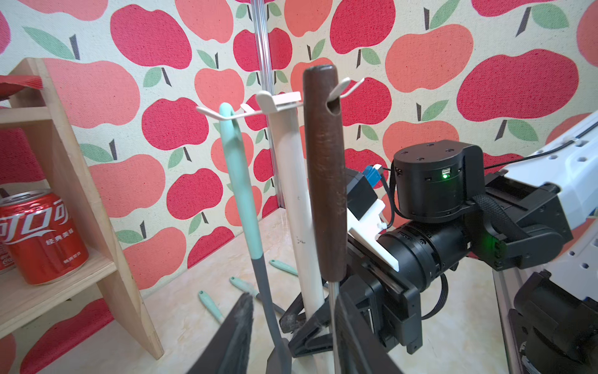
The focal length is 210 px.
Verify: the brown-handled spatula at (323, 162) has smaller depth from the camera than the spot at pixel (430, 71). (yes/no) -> Yes.
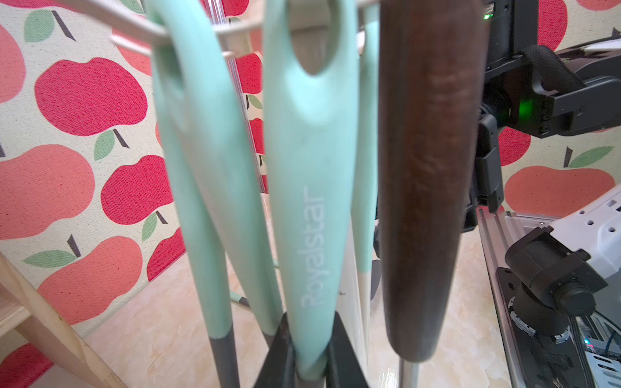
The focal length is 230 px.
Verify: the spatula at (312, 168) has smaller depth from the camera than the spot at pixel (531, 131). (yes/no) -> Yes.
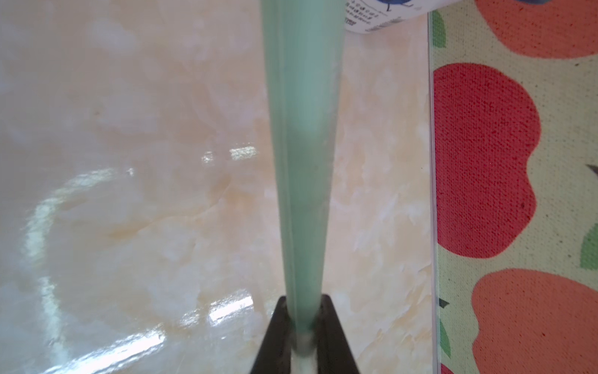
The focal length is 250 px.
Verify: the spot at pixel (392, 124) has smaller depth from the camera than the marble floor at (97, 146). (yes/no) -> No.
